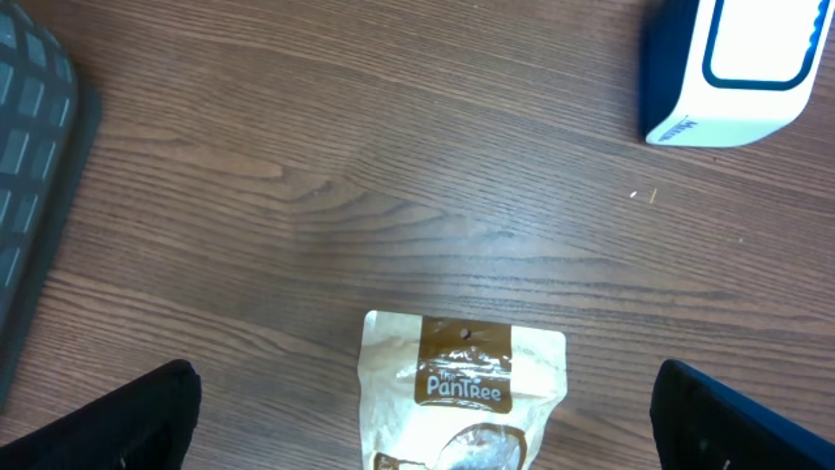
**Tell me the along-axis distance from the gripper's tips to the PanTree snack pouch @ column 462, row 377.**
16 cm.

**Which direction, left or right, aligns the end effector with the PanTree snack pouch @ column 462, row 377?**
Right.

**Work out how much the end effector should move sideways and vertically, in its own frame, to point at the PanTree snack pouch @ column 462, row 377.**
3 cm to the right; 16 cm down.

